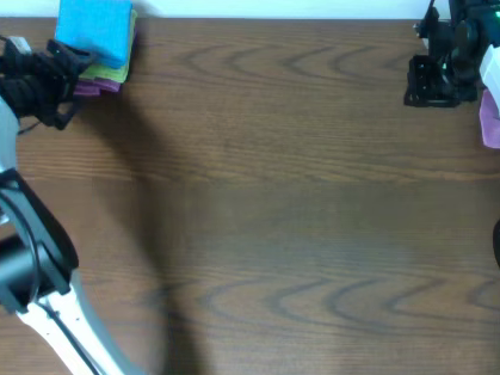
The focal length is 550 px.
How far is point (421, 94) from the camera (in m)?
0.768
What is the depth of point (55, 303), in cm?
58.6
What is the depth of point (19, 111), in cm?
76.9
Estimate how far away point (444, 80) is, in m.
0.747
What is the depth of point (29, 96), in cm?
77.9
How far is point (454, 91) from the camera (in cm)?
75.8
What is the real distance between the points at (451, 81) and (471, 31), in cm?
12.5
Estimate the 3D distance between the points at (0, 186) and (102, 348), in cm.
21.6
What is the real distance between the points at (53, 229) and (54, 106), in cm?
33.9
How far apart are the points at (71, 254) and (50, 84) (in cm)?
34.7
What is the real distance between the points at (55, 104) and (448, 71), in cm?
58.6
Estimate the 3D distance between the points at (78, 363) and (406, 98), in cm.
59.1
